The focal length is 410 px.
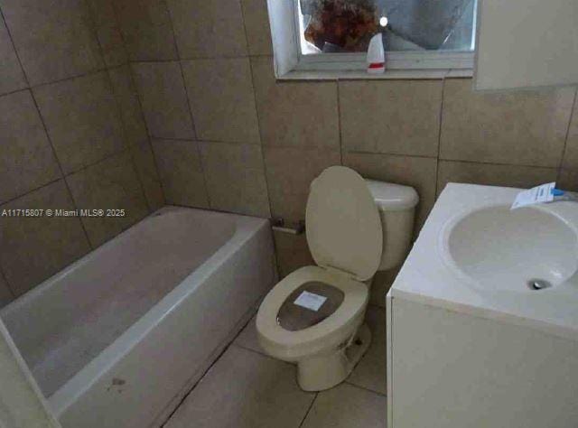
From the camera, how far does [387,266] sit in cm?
161

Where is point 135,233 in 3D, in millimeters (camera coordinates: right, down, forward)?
(-780, 99, 2094)

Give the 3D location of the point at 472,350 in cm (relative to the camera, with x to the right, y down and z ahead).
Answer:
(40, 30, 89)

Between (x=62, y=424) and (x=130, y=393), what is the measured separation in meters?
0.23

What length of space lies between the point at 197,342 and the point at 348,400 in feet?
2.10

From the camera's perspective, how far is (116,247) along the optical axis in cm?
200

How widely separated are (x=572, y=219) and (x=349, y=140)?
0.81 m

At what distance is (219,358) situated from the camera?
72.1 inches

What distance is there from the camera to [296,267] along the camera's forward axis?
6.83 feet

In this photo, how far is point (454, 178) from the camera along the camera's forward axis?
1.50 m

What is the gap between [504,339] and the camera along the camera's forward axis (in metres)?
0.84

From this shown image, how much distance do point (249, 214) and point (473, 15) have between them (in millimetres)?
1258

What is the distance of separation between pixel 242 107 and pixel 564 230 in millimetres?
1273

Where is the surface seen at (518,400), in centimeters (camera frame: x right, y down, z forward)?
(49, 40, 88)

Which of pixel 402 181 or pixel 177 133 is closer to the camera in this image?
pixel 402 181

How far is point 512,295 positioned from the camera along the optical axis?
2.81 ft

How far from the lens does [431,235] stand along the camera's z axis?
3.59 ft

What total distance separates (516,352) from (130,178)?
5.99 ft

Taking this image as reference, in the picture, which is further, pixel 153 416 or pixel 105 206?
pixel 105 206

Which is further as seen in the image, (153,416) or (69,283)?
(69,283)

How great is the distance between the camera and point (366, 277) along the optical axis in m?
1.61
